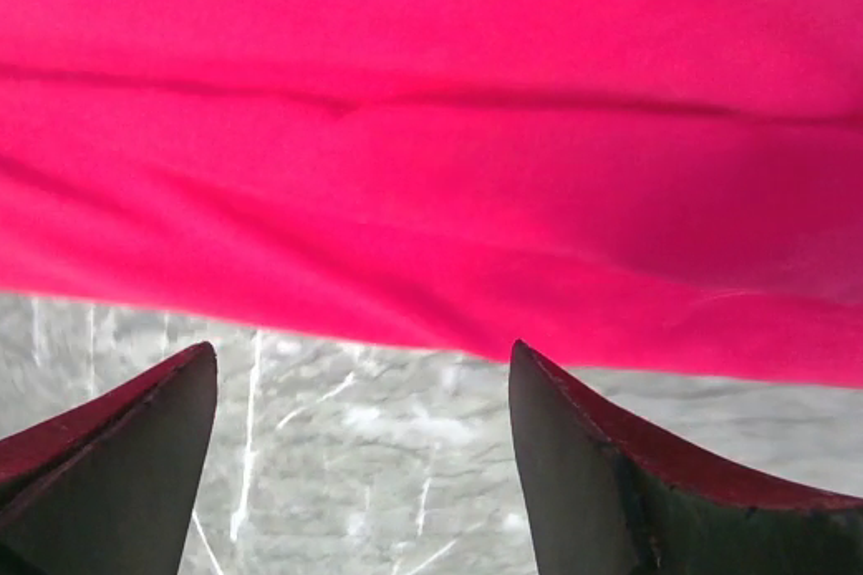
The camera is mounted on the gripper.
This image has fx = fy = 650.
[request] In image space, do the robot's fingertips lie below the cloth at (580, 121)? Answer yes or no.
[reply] Yes.
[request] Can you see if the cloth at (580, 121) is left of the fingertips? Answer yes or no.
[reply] No.
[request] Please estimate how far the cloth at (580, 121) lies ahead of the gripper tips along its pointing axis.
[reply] Approx. 6.5 cm.
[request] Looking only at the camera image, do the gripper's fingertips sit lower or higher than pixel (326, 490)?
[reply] Higher.
